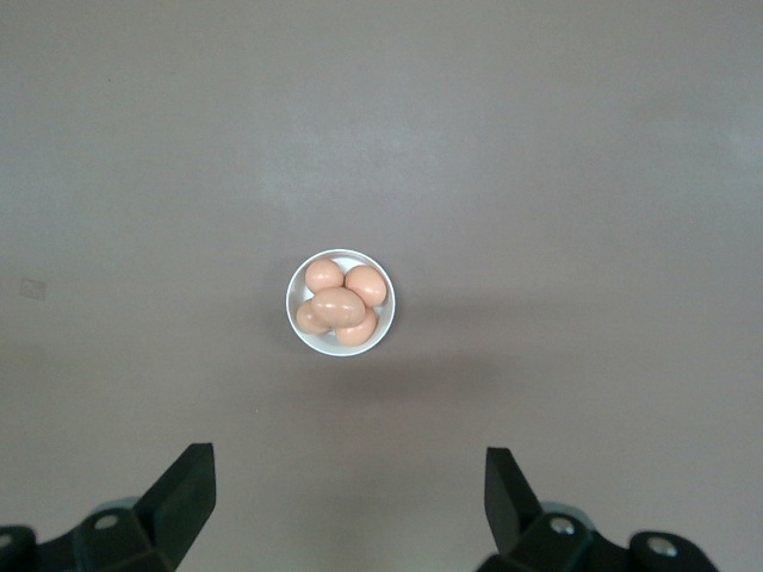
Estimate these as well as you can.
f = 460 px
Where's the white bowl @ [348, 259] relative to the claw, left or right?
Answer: Left.
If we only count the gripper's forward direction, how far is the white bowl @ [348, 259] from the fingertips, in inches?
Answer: 14.8 inches.
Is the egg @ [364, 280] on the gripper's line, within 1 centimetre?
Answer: No.
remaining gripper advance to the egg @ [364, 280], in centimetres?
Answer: 34.7 centimetres.
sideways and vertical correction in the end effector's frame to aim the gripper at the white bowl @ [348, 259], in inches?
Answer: Left 1.1 inches, then up 2.0 inches.
